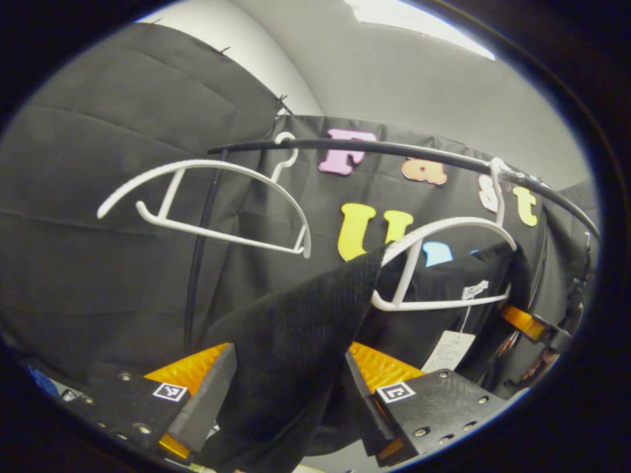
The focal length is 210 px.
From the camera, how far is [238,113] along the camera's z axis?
34.79 inches

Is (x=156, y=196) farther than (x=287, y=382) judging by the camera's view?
Yes

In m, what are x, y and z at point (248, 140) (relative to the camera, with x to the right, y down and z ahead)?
(-0.352, -0.604, 1.004)

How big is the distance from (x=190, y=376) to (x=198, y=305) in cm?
106.9

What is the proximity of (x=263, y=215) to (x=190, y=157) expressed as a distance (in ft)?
1.583

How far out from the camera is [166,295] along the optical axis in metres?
0.747

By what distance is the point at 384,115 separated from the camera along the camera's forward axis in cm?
193.1

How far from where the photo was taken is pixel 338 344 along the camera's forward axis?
4.34 inches

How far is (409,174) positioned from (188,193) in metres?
1.008

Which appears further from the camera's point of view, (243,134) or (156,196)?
(243,134)

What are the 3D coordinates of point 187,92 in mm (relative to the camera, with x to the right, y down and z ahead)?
(-523, -738, 580)

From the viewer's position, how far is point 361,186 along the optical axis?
0.962 meters

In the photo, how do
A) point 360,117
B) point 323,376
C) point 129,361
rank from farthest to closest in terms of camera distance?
point 360,117 > point 129,361 > point 323,376

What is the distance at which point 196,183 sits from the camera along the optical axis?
794 mm

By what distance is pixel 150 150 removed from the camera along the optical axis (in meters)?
0.547

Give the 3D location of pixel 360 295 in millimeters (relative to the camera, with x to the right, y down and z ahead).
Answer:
(27, 39, 116)

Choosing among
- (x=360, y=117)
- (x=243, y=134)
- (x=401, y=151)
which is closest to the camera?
(x=401, y=151)

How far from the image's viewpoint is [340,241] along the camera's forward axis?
3.021 feet

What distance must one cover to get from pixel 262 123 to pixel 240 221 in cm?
69.3

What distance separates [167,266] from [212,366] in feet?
2.907

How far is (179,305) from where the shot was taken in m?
0.816

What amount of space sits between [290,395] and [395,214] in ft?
2.881

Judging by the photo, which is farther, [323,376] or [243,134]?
[243,134]
